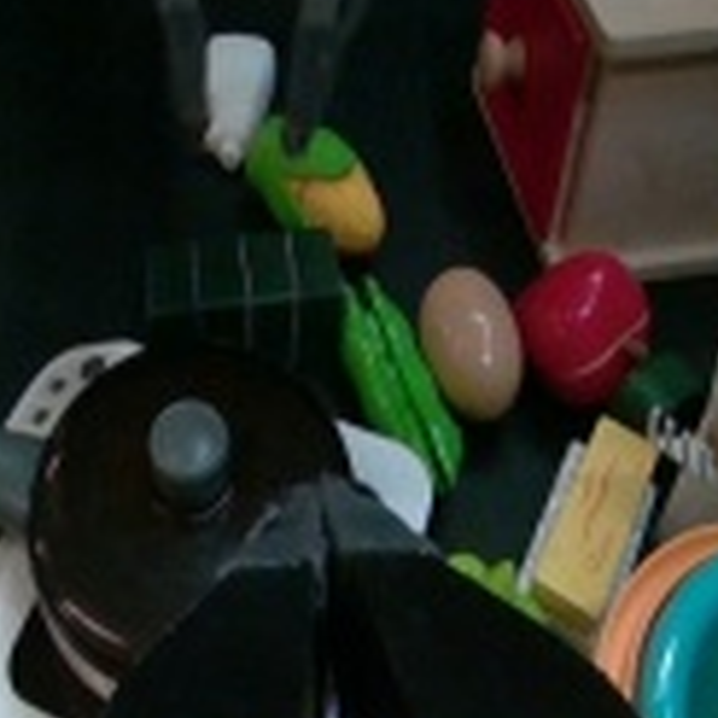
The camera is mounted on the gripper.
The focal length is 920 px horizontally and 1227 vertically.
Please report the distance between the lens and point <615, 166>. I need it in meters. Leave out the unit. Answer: 0.46
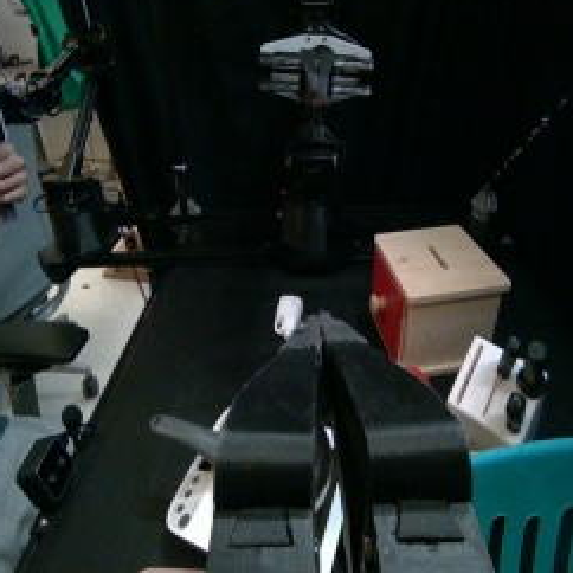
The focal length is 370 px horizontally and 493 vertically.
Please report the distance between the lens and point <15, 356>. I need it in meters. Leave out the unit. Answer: 0.70
